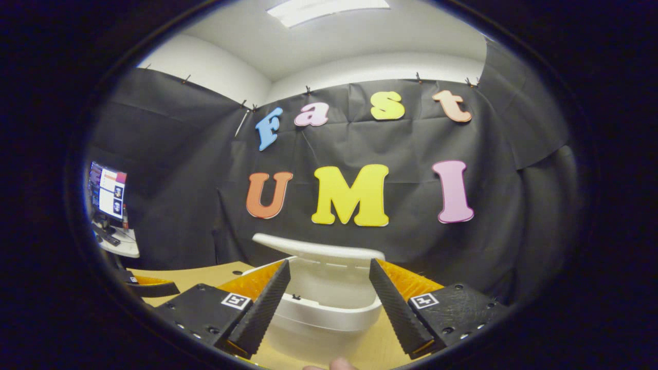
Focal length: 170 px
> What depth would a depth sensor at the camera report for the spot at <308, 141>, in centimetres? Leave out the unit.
90.4
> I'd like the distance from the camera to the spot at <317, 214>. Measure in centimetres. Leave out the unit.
76.0
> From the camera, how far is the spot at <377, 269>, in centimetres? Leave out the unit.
12.6
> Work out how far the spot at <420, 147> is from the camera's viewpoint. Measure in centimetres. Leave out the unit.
67.4
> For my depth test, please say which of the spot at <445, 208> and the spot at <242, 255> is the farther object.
spot at <242, 255>
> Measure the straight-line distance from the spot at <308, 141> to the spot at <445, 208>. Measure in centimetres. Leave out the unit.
80.9
